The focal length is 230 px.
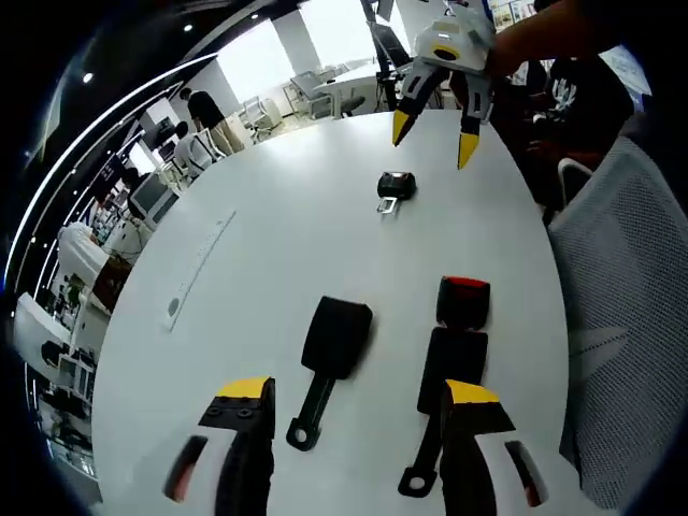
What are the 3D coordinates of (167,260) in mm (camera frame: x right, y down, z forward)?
(-464, -29, 422)

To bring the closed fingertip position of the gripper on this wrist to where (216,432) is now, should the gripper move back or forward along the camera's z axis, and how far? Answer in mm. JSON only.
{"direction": "back", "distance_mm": 65}

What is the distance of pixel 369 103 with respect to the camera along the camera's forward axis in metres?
2.084

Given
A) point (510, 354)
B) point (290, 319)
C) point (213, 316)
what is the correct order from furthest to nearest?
point (213, 316) → point (290, 319) → point (510, 354)

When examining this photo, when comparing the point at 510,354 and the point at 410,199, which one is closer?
the point at 510,354

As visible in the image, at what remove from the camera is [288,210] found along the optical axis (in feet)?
1.224

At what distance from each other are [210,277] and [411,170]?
0.391m

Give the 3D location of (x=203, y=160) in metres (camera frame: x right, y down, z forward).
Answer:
(-1.830, -1.355, 2.063)

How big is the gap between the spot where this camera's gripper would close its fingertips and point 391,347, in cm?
9.9

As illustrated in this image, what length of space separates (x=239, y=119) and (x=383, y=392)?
13.561 feet

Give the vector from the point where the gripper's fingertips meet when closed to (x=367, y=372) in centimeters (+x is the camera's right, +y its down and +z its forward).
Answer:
(0.8, 3.6, 8.5)

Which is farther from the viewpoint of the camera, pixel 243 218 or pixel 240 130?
pixel 240 130

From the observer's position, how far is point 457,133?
41.0 cm

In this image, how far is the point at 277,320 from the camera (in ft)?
0.838

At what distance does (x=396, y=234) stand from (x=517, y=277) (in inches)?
6.29

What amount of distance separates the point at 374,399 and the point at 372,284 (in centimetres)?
12.3

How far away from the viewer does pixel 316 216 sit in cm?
34.2

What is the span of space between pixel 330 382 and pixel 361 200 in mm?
258

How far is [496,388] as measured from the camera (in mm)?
159

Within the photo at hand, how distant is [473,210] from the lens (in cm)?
27.6

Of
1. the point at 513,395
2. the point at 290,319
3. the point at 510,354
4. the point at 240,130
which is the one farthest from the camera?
the point at 240,130

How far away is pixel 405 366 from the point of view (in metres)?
0.196

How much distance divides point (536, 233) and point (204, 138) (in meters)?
3.195

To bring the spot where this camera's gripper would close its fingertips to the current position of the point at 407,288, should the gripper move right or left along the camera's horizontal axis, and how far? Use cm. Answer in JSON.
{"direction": "right", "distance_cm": 5.3}

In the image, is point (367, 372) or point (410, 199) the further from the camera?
point (410, 199)

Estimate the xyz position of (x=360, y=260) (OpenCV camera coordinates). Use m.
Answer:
(0.007, -0.014, 0.274)

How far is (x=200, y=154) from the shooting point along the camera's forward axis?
2.008 meters
